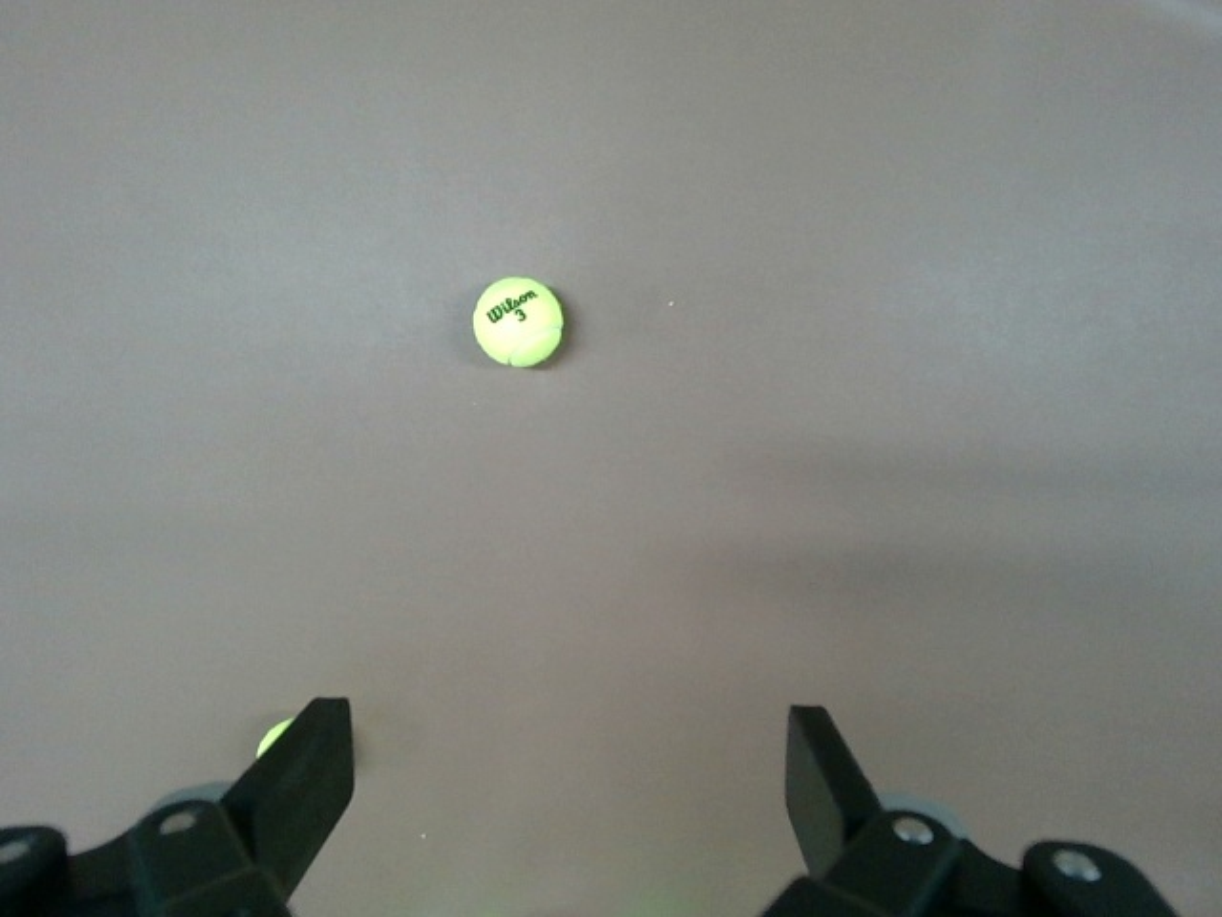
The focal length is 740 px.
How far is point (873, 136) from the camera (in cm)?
58.4
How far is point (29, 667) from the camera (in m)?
0.656
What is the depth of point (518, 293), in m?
0.550
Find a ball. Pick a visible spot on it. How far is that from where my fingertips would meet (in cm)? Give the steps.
Where the fingertips would meet: pixel (570, 746), depth ≈ 16.4 cm
Ball: pixel (520, 321), depth ≈ 54.6 cm
Ahead = object depth − fingertip depth = 54.6 − 16.4 = 38.2 cm
Right of the fingertips ≈ -6.1 cm
Down from the fingertips ≈ -16.9 cm
Total distance = √(ahead² + right² + down²) = √(38.2² + (-6.1)² + (-16.9)²) = 42.2 cm
